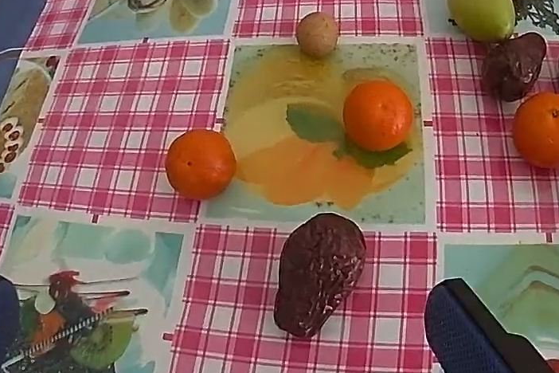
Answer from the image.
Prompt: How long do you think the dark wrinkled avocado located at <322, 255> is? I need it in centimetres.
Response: 6

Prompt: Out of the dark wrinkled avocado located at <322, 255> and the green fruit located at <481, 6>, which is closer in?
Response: dark wrinkled avocado

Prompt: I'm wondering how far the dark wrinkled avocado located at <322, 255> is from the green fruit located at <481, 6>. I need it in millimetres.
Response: 168

